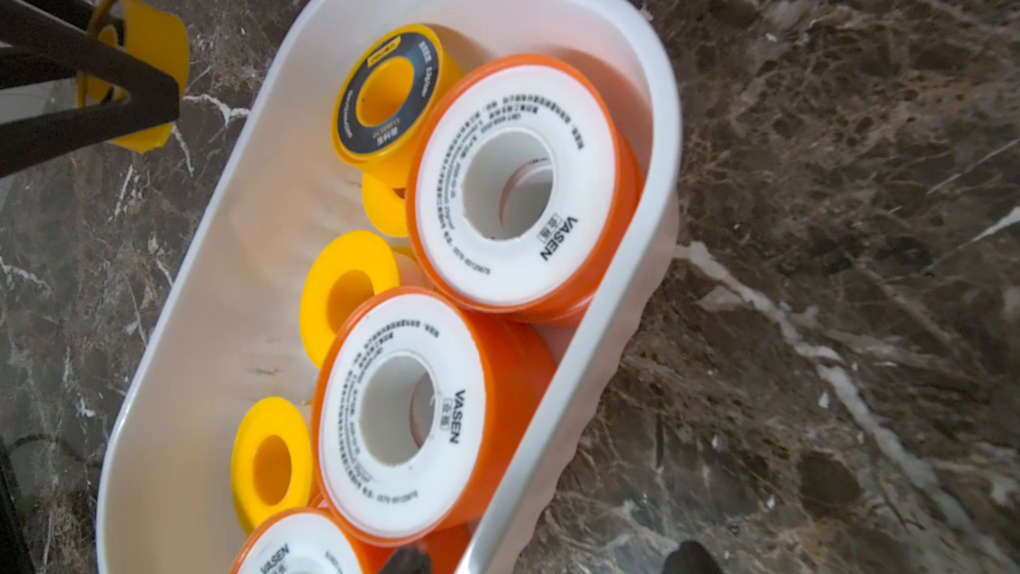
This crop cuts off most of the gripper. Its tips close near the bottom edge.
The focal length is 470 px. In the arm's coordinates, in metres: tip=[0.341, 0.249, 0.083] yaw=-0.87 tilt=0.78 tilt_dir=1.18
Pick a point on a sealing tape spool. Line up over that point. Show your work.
Sealing tape spool: at (435, 377)
Going straight down, the gripper lands at: (636, 507)
Offset right in the picture: about -0.047 m
Offset up in the picture: about 0.039 m
Picture right, in the arm's axes = (cos(yaw), sin(yaw)) = (cos(-0.87), sin(-0.87)) = (0.645, -0.764)
Picture up, in the arm's axes = (-sin(yaw), cos(yaw)) = (0.764, 0.645)
Move = offset right * picture right + offset up * picture up = -0.047 * (0.645, -0.764) + 0.039 * (0.764, 0.645) = (-0.001, 0.061) m
Target = tip + move = (0.341, 0.249) + (-0.001, 0.061) = (0.340, 0.310) m
Distance to move = sqrt((-0.001)^2 + 0.061^2) = 0.061 m
Lined up already (within 0.02 m)? 0.061 >= 0.02, so no
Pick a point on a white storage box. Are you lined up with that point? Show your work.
White storage box: at (223, 356)
Going straight down, the gripper lands at: (636, 507)
Offset right in the picture: about -0.171 m
Offset up in the picture: about 0.050 m
Picture right, in the arm's axes = (cos(yaw), sin(yaw)) = (cos(-0.87), sin(-0.87)) = (0.645, -0.764)
Picture up, in the arm's axes = (-sin(yaw), cos(yaw)) = (0.764, 0.645)
Move = offset right * picture right + offset up * picture up = -0.171 * (0.645, -0.764) + 0.050 * (0.764, 0.645) = (-0.072, 0.163) m
Target = tip + move = (0.341, 0.249) + (-0.072, 0.163) = (0.269, 0.412) m
Distance to move = sqrt((-0.072)^2 + 0.163^2) = 0.178 m
Lined up (within 0.02 m)? 0.178 >= 0.02, so no
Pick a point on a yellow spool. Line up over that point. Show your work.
Yellow spool: at (357, 269)
Going straight down, the gripper lands at: (636, 507)
Offset right in the picture: about -0.110 m
Offset up in the picture: about 0.084 m
Picture right, in the arm's axes = (cos(yaw), sin(yaw)) = (cos(-0.87), sin(-0.87)) = (0.645, -0.764)
Picture up, in the arm's axes = (-sin(yaw), cos(yaw)) = (0.764, 0.645)
Move = offset right * picture right + offset up * picture up = -0.110 * (0.645, -0.764) + 0.084 * (0.764, 0.645) = (-0.007, 0.138) m
Target = tip + move = (0.341, 0.249) + (-0.007, 0.138) = (0.334, 0.387) m
Distance to move = sqrt((-0.007)^2 + 0.138^2) = 0.138 m
Lined up already (within 0.02 m)? 0.138 >= 0.02, so no
